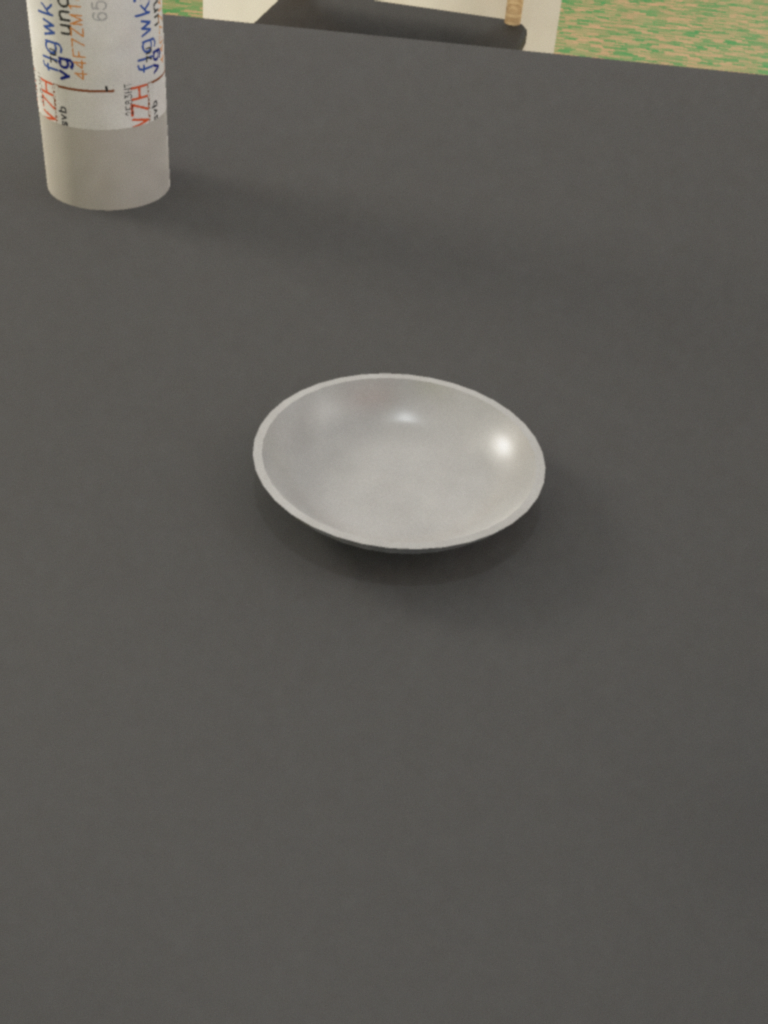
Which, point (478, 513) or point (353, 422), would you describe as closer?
point (478, 513)

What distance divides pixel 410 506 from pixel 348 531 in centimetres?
2.6

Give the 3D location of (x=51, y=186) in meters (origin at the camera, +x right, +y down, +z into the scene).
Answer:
(-0.162, -0.159, 0.600)

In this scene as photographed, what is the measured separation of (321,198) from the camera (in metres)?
0.62

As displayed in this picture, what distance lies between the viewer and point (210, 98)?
0.71m

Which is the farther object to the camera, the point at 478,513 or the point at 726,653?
the point at 478,513

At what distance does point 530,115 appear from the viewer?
72.6cm

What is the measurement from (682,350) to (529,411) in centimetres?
8.8

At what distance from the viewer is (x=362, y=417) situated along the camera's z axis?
1.506ft

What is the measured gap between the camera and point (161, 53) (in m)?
0.57

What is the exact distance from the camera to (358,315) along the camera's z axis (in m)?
0.53

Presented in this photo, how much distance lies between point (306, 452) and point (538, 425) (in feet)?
0.31

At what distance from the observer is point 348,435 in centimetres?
45.5

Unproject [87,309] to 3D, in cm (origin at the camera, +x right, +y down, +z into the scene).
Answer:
(-12.6, -8.6, 52.2)

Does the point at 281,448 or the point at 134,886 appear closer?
the point at 134,886

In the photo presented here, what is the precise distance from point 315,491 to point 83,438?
0.299ft

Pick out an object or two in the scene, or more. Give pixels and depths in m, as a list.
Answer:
- bowl (398, 462): 0.446 m

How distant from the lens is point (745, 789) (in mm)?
345
